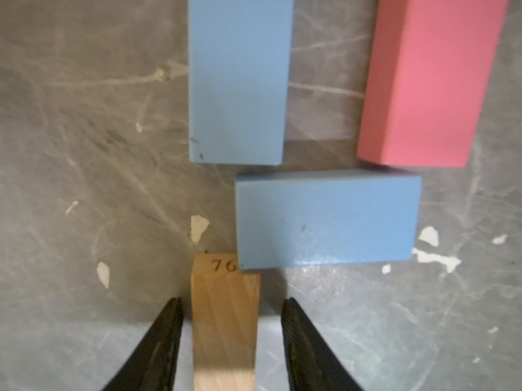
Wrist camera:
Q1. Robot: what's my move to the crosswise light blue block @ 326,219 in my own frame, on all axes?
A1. Right 33 millimeters; up 44 millimeters; forward 0 millimeters

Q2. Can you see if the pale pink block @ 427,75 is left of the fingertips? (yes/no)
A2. No

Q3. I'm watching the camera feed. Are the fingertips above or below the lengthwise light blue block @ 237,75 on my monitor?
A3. Below

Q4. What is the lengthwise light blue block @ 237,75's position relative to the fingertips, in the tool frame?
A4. Right 2 millimeters; up 85 millimeters; forward 8 millimeters

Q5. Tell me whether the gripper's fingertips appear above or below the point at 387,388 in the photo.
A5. Above

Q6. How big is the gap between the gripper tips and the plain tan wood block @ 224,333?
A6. About 11 millimeters

